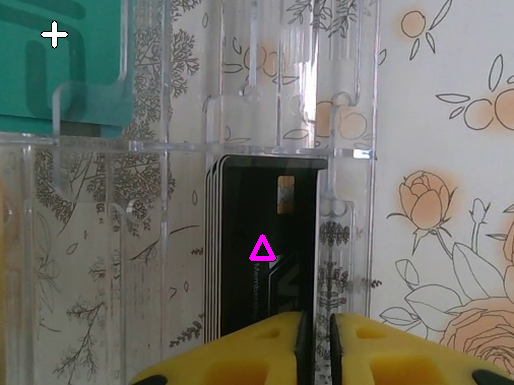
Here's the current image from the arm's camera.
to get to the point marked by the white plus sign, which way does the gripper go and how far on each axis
Should be 64 mm to the left, 64 mm up and 32 mm forward.
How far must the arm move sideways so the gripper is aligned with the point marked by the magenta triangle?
15 mm to the left, more or less.
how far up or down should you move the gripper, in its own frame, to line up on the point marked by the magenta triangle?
Roughly 10 mm up.
